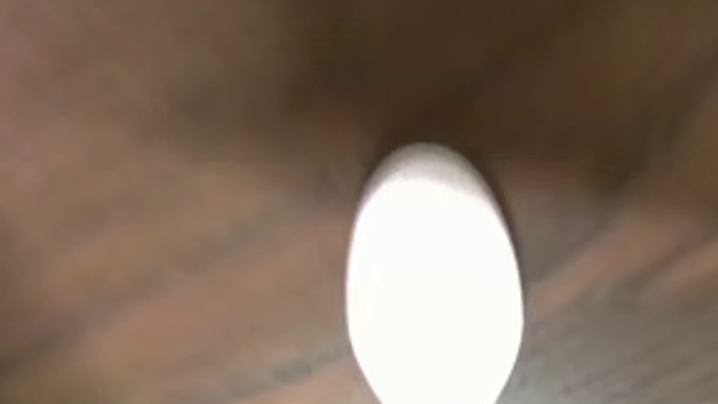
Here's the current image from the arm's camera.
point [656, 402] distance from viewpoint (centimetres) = 15
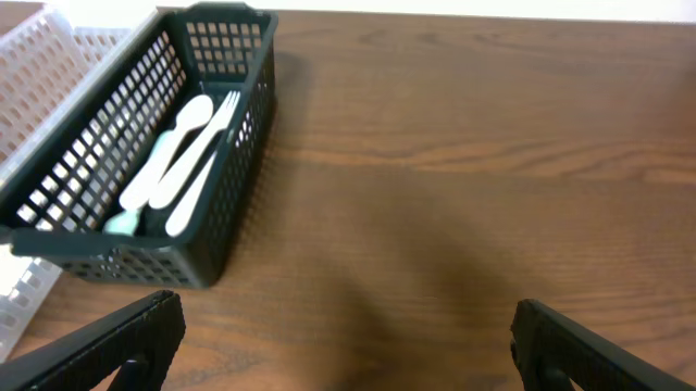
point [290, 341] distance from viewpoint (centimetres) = 24
